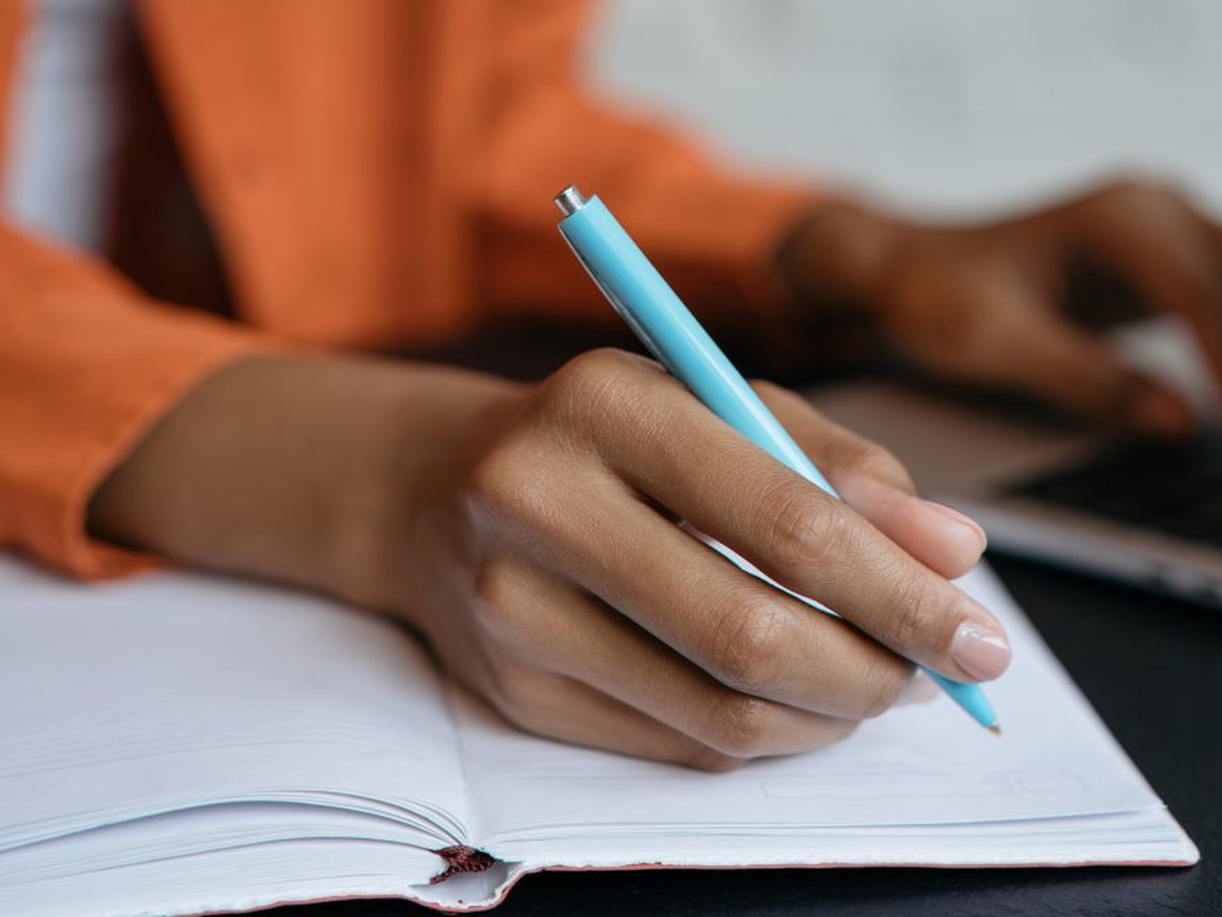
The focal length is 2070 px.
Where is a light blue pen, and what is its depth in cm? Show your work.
Location: (699, 364)
Edges: (561, 193), (997, 731)
Apparent size = √((997 - 561)² + (731 - 193)²) = 692 px
True size ≈ 14.5 cm
Depth = focal length · true size / apparent size = 2070 · 14.5 / 692 = 43.4 cm
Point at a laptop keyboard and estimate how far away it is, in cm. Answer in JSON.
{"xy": [1215, 498], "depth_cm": 59.1}
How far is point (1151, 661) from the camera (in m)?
0.517
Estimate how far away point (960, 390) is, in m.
0.727
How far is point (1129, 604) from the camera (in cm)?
54.9
